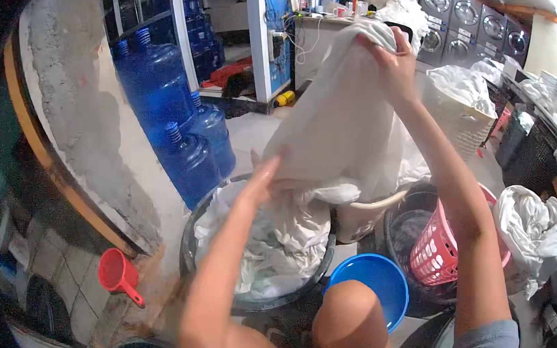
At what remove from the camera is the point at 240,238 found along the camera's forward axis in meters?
0.341

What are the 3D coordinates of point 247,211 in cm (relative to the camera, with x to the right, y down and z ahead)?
(-5.5, 6.6, 36.3)

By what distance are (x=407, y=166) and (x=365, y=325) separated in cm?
41.2

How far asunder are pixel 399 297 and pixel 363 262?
0.623 ft

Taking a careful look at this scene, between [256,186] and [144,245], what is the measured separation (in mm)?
531

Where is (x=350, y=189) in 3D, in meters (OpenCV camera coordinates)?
(0.175, 0.038, 0.486)

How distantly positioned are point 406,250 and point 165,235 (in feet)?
3.284

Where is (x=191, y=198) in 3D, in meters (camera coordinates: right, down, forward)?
(-0.362, 0.098, 0.813)

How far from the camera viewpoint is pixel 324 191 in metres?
0.483

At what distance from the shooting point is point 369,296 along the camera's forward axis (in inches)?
11.62

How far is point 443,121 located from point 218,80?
1.839 meters

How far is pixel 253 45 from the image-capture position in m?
1.181

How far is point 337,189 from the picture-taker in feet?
1.559

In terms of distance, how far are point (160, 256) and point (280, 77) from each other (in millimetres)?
1427

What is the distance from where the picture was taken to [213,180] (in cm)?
87.5

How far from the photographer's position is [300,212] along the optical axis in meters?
0.567

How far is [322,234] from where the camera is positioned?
62.8 cm

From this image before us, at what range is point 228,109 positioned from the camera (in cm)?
160.1
